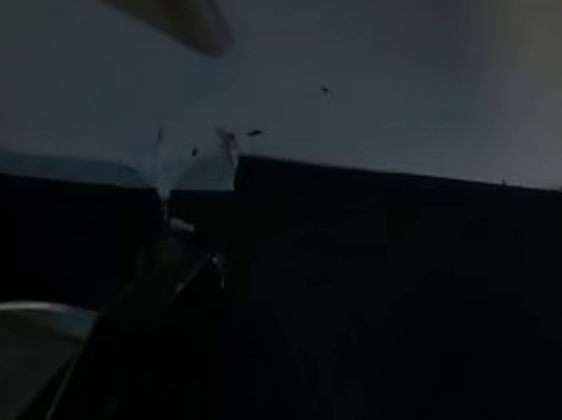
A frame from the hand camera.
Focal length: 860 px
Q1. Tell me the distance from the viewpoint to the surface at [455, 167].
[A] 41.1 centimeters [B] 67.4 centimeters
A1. [B]

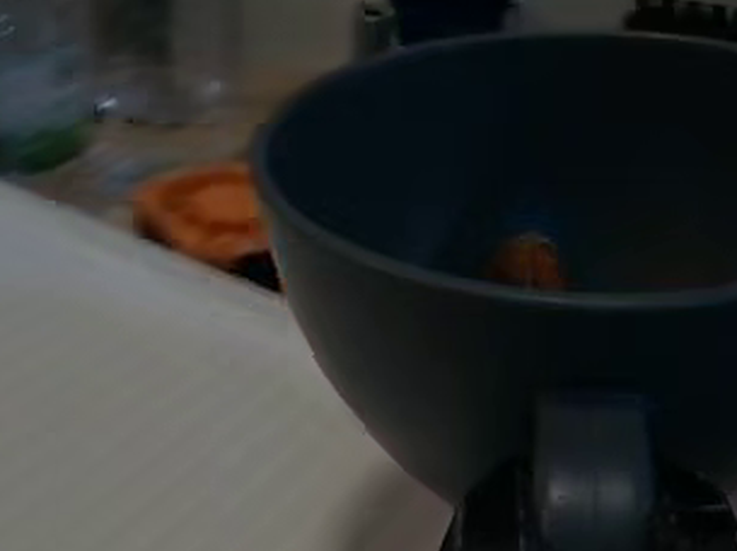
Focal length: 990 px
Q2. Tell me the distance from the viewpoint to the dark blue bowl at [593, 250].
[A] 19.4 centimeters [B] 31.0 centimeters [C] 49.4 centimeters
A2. [A]

